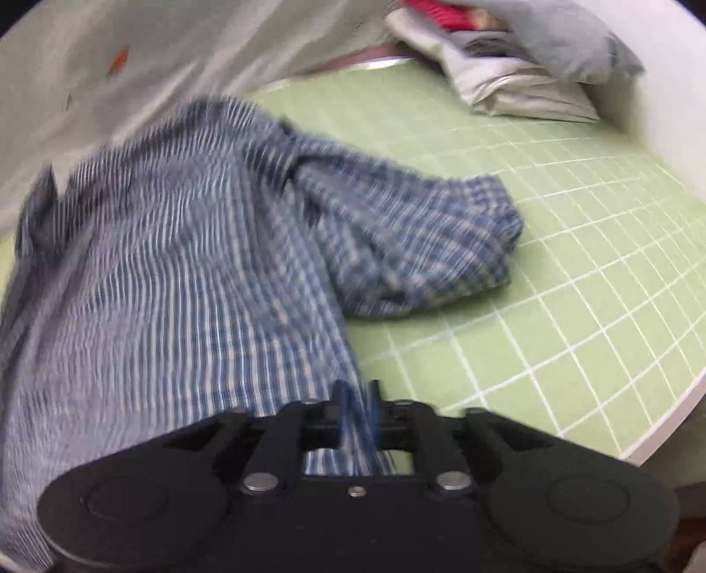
whats closer to the camera point (580, 400) or point (447, 86)
point (580, 400)
Please report the distance between the lens and point (106, 215).
277 millimeters
distance from camera to point (624, 235)?
238 millimeters
Which is the far one, point (553, 94) or point (610, 336)?
point (553, 94)
